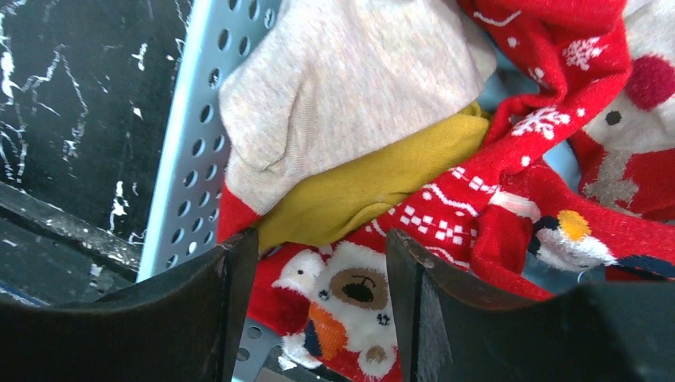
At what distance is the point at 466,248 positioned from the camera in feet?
0.50

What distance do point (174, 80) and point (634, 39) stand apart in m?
0.24

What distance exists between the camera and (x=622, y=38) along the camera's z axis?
13.6 centimetres

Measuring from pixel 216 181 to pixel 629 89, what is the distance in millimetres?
199

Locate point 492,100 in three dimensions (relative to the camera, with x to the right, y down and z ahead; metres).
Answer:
(0.080, -0.049, 0.179)

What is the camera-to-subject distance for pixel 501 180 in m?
0.15

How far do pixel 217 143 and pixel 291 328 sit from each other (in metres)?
0.10

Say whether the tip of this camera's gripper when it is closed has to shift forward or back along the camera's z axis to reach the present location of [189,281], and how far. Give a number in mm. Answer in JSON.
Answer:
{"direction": "back", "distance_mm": 64}

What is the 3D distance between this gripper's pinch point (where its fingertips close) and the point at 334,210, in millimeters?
18

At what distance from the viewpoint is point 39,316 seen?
4.2 cm

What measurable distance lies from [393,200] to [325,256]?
0.155 feet

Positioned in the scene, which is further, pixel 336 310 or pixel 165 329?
pixel 336 310

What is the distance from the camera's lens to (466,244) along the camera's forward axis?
15.1 cm

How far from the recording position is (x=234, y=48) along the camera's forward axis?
0.459ft

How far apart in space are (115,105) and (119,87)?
0.039 feet

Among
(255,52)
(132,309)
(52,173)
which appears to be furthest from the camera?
(52,173)

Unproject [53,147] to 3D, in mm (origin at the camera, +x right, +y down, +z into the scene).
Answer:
(-202, -33, 242)

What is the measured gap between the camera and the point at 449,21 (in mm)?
138

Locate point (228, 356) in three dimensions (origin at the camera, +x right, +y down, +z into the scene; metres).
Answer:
(-0.034, 0.051, 0.107)

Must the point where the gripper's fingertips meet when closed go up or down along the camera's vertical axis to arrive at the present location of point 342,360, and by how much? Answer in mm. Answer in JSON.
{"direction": "down", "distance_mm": 58}

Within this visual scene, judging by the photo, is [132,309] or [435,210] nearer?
[132,309]

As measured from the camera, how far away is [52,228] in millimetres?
269

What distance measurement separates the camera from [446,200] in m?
0.15

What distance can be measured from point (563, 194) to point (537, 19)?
6.4 cm

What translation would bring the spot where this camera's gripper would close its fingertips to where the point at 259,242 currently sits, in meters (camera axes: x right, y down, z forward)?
(-0.030, 0.005, 0.017)

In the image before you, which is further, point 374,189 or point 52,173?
point 52,173

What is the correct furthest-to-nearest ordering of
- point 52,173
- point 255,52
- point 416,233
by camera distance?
point 52,173, point 416,233, point 255,52
